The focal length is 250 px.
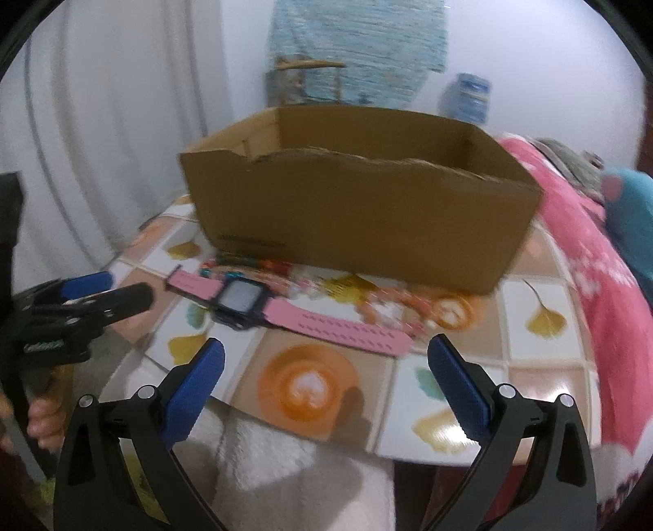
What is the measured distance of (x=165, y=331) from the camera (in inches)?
7.95

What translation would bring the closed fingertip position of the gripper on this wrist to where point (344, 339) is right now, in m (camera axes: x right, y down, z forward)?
(0.015, 0.016, 0.057)

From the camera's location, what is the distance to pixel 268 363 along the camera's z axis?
176 millimetres

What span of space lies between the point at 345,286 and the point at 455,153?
0.271m

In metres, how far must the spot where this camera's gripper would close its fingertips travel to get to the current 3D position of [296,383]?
0.059

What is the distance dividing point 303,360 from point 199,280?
0.464 ft

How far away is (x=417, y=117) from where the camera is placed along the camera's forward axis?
29.1 cm

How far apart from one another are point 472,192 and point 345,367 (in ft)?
0.511

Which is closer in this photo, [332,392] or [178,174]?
[332,392]

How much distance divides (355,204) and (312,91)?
1.937m

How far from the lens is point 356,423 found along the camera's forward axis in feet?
0.463

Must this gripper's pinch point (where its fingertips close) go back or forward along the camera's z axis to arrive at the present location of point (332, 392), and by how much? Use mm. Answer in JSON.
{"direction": "forward", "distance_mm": 29}

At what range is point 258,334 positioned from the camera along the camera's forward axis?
7.66 inches

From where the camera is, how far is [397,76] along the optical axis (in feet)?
4.436

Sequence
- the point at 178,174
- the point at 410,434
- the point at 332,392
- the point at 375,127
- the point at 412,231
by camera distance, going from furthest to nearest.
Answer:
the point at 178,174, the point at 375,127, the point at 412,231, the point at 332,392, the point at 410,434

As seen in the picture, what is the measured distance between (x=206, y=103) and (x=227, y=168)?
169.7 centimetres

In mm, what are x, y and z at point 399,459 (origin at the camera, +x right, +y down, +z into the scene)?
(48, 119, 121)

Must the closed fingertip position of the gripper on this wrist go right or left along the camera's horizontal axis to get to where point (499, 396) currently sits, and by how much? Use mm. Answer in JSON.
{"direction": "right", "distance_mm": 55}

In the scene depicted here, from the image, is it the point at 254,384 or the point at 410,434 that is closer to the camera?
the point at 410,434

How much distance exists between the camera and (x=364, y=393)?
0.512 ft

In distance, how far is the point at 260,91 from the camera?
5.023 feet

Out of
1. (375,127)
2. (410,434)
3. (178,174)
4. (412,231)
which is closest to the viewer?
(410,434)

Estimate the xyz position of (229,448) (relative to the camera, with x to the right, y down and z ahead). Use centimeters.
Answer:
(-7.1, 13.5, 14.7)

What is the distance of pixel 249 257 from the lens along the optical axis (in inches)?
10.29

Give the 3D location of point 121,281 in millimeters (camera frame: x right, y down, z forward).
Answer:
(-278, 14, 263)

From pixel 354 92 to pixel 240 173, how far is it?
6.108 ft
